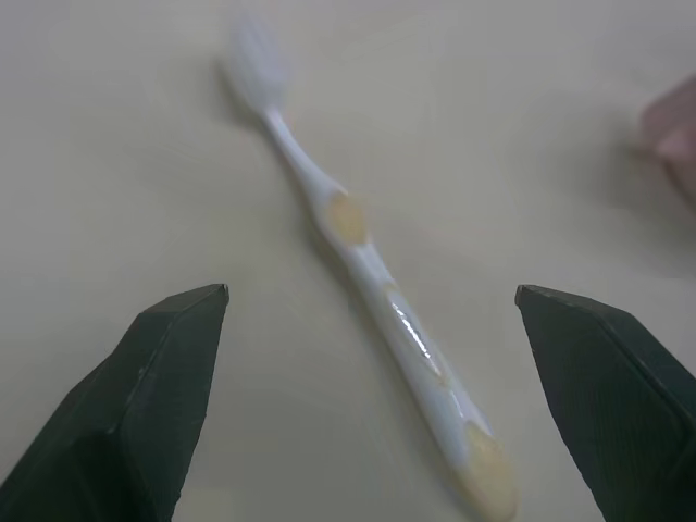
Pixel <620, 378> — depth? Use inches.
It's about 2.6 inches away.
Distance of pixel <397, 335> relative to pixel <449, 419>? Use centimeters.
It comes to 2.7 centimeters.
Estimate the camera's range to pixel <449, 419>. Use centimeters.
It's 11.6 centimeters away.
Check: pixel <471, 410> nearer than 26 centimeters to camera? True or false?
true
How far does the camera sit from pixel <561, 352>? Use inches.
Its depth is about 3.2 inches.
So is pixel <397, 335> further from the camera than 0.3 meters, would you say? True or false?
false
